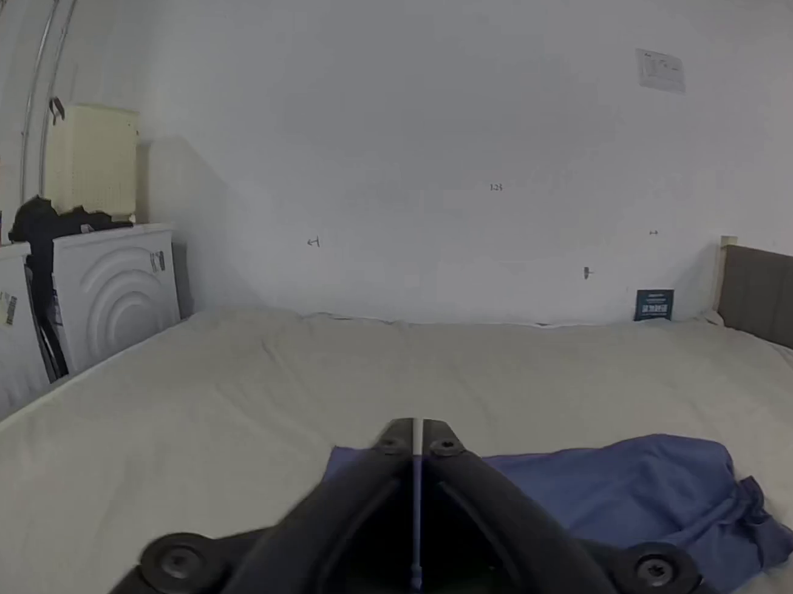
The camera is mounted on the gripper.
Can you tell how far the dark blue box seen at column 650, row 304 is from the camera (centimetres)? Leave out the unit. 113.6
